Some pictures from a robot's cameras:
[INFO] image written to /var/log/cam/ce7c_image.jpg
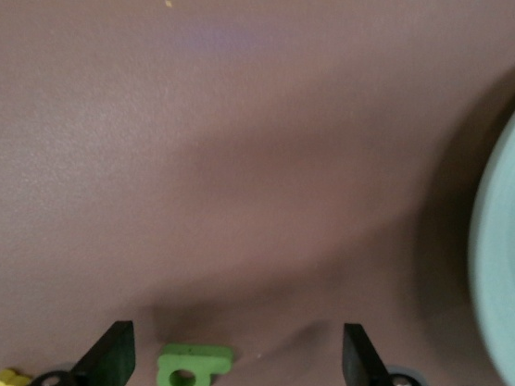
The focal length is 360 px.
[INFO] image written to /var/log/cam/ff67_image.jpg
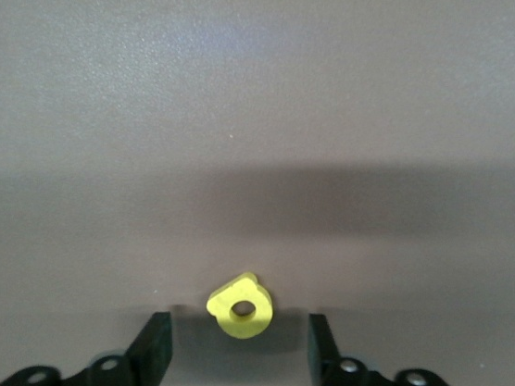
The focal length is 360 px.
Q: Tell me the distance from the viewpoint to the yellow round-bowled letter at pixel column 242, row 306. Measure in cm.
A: 15.8
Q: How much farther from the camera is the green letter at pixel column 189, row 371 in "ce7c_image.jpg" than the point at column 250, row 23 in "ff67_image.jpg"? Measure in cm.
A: 2.3
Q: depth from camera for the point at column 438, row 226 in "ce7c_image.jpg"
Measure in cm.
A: 15.3
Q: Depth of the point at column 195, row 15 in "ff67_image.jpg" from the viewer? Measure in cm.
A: 14.0
